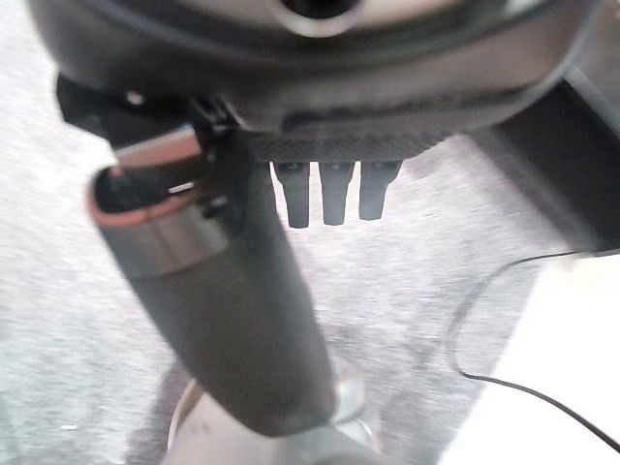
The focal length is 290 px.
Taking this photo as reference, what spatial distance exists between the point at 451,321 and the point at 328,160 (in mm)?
517

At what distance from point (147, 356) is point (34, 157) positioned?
379 millimetres

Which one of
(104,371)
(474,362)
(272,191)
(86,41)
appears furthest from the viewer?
(474,362)

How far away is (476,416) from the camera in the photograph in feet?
1.568

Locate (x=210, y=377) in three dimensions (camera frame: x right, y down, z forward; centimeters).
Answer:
(-2.5, 3.3, 7.2)

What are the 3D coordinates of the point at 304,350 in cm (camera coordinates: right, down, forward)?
(-0.2, 2.9, 7.8)

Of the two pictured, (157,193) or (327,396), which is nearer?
(157,193)

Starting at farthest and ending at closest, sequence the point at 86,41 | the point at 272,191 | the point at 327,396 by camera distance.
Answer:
the point at 327,396
the point at 272,191
the point at 86,41

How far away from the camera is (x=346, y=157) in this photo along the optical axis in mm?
74

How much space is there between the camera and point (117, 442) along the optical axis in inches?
15.54

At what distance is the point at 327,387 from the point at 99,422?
467 millimetres

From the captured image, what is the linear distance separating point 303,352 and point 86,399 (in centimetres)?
48.1

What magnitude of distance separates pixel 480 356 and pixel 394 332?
0.513ft

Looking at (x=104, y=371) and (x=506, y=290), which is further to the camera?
(x=506, y=290)

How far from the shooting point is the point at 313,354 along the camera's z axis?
8.2 centimetres

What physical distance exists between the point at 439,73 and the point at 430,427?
555 millimetres

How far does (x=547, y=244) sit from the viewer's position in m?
0.549

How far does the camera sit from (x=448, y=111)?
0.057 m

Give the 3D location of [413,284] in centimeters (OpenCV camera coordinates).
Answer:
(18.1, 7.1, 51.1)

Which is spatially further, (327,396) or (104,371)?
(104,371)

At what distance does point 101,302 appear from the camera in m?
0.434

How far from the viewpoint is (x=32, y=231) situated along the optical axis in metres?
0.447

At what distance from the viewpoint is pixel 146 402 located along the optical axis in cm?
41.4
